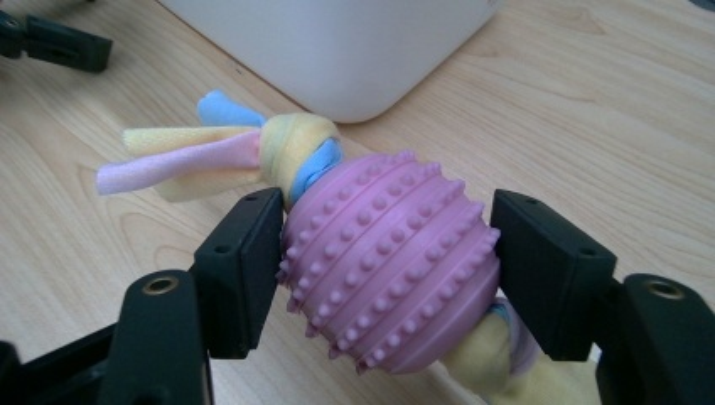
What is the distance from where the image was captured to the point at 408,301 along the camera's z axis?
8.0cm

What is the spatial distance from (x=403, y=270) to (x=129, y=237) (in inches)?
6.49

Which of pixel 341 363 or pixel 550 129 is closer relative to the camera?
pixel 341 363

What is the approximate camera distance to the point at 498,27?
249mm

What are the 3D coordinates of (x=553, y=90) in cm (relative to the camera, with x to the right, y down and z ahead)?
(12.0, -6.8, 22.2)

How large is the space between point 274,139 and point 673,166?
212mm

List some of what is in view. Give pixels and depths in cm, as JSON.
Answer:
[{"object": "pink studded ball toy", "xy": [392, 279], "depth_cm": 8.0}]

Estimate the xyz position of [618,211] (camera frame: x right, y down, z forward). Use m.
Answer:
(0.133, 0.005, 0.185)

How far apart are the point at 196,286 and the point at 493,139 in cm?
18.2

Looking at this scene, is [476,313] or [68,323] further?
[68,323]

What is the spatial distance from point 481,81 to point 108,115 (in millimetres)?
230

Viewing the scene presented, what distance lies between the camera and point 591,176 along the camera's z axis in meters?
0.195

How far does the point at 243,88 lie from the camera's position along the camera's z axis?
0.754ft

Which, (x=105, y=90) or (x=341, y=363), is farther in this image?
(x=105, y=90)

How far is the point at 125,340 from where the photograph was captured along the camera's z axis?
54 mm

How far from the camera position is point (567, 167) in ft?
0.647

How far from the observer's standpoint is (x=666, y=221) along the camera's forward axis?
0.181m

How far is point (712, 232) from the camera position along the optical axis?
7.02 inches
